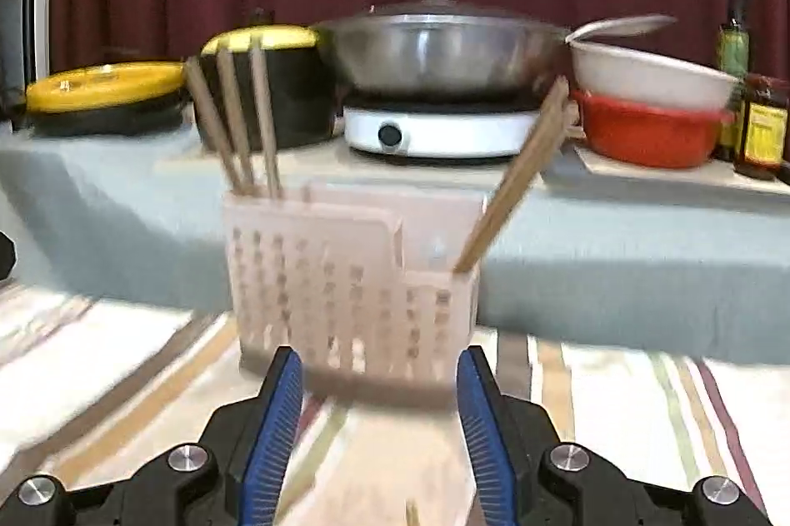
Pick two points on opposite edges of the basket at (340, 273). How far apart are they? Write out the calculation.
True span ≈ 15.5 cm
Edge pixels: (342, 393), (354, 187)
Span in the image = √((354 - 342)² + (393 - 187)²) = 206 px
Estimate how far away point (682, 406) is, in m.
0.333
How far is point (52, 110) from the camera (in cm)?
67.8
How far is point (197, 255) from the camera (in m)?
0.569
